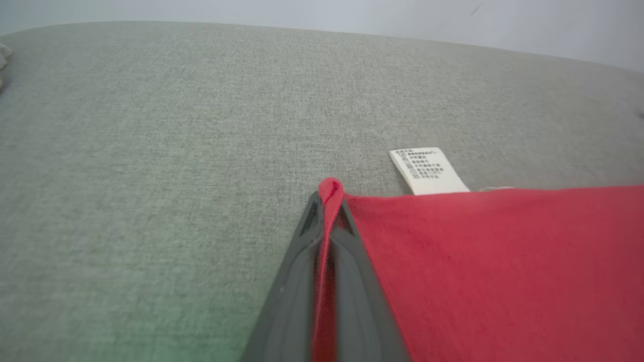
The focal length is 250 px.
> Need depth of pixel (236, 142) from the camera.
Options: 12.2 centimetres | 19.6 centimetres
12.2 centimetres
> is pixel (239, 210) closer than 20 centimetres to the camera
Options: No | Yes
Yes
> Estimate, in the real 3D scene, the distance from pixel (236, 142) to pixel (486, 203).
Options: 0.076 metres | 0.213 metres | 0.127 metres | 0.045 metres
0.127 metres
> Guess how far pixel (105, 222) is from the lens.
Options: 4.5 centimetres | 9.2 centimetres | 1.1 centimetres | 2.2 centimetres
9.2 centimetres
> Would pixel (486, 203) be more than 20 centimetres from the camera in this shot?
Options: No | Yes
No
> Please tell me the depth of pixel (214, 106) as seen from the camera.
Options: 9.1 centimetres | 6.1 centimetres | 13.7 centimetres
13.7 centimetres
